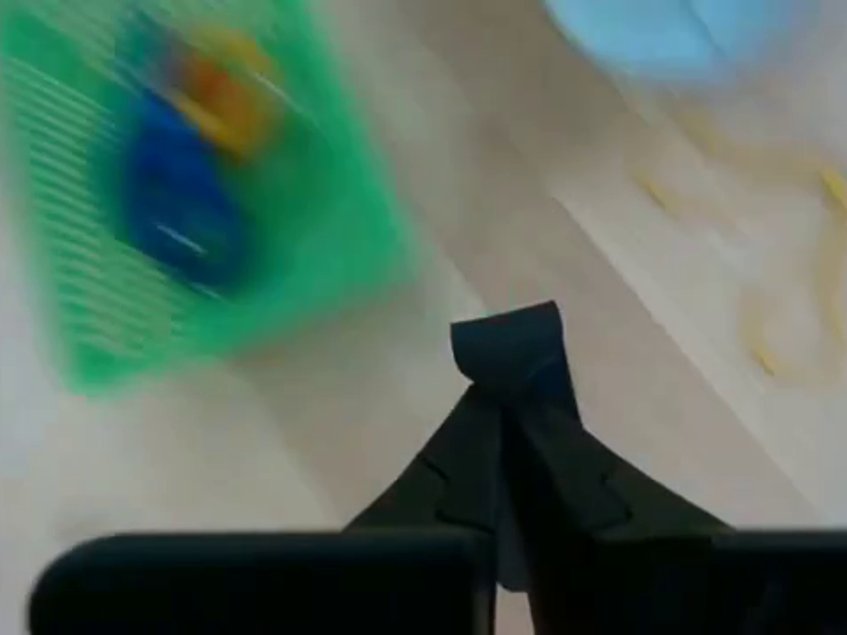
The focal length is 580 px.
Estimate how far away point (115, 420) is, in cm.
22.7
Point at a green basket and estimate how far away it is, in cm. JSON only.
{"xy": [330, 166], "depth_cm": 22.7}
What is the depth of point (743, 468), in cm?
19.8
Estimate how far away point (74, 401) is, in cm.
23.0
